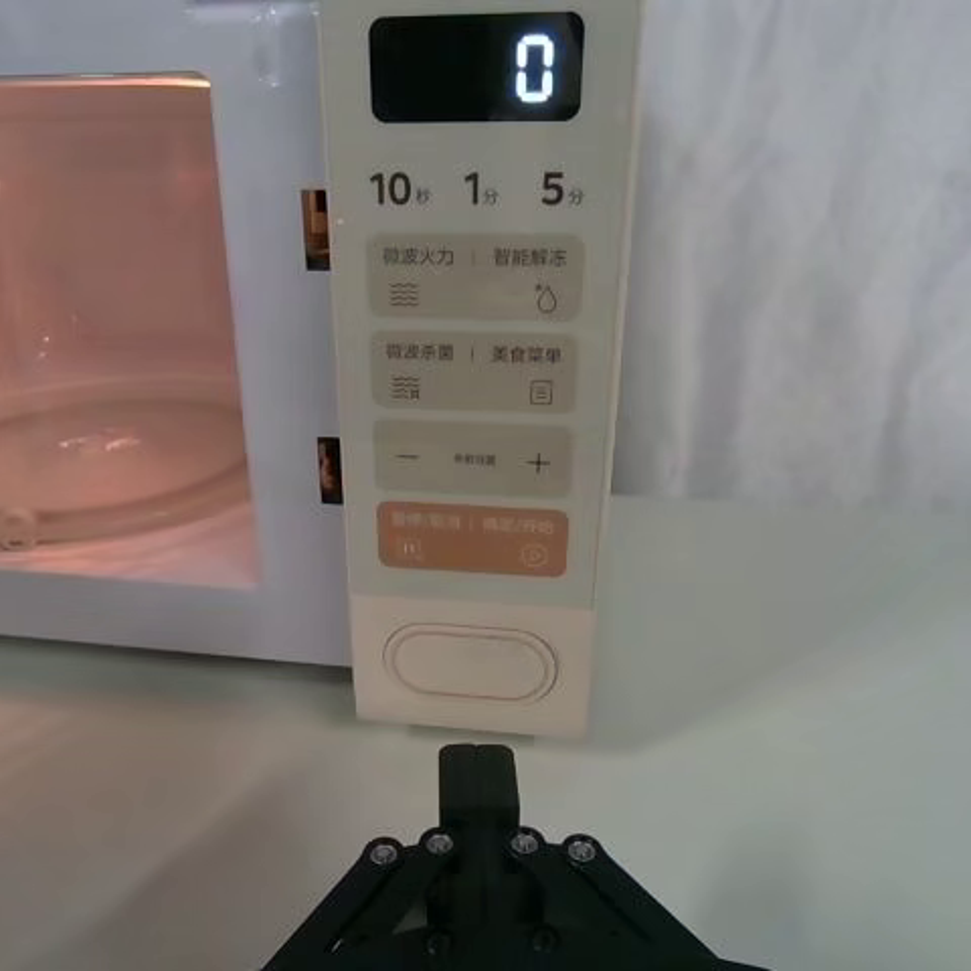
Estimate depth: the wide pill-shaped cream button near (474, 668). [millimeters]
I'd say 266 mm.
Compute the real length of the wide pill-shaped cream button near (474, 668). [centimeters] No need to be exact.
About 6 cm, I think.
